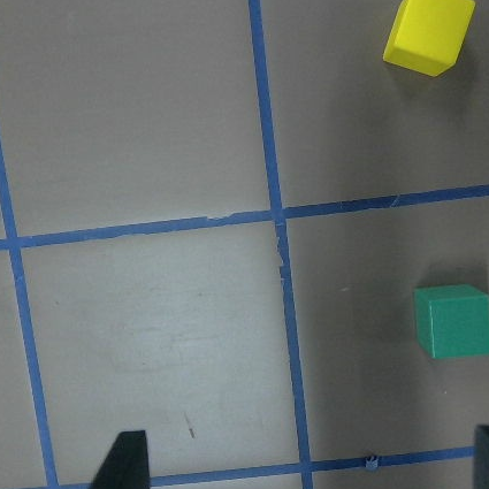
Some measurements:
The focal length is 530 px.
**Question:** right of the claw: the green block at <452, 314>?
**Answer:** yes

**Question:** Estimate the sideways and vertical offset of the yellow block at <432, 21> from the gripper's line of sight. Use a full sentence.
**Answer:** In the plane perpendicular to the gripper's axis, the tool must move to align with the yellow block at <432, 21> by 110 mm right and 199 mm up.

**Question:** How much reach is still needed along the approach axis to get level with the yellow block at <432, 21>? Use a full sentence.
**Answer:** Along the tool axis, the yellow block at <432, 21> sits beyond the tool tip by 264 mm.

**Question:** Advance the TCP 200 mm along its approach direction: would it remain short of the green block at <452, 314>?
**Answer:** yes

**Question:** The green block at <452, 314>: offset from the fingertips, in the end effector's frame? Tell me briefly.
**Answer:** Move 134 mm right, 25 mm down and 263 mm forward.

